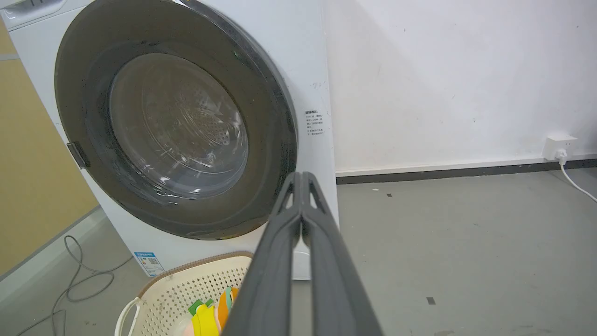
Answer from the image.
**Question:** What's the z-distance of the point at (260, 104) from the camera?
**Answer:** Looks like 0.371 m.

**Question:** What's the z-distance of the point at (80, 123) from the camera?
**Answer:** Looks like 0.451 m.

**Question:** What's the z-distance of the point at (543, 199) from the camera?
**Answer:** Looks like 0.784 m.

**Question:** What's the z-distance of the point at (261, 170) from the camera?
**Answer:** Looks like 0.433 m.

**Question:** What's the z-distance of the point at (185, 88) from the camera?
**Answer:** Looks like 0.451 m.

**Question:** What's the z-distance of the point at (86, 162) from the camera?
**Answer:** Looks like 0.482 m.

